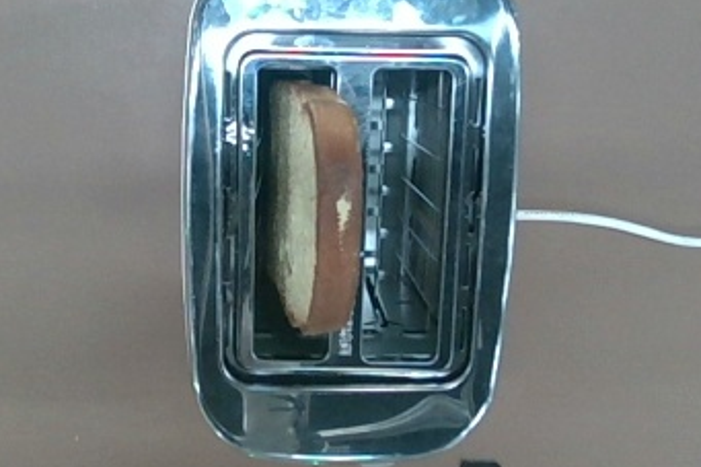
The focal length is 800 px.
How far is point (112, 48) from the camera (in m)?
0.534
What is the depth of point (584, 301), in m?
0.564
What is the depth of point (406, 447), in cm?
39.2
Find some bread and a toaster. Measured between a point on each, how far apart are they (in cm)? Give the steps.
Bread: pixel (313, 256), depth ≈ 32.3 cm
Toaster: pixel (391, 21), depth ≈ 35.2 cm
Difference in the image plane ≈ 10.7 cm
Depth difference = 35.2 − 32.3 = 2.9 cm
Distance = √(difference in the image plane² + depth difference²) = √(10.7² + 2.9²) = 11.1 cm
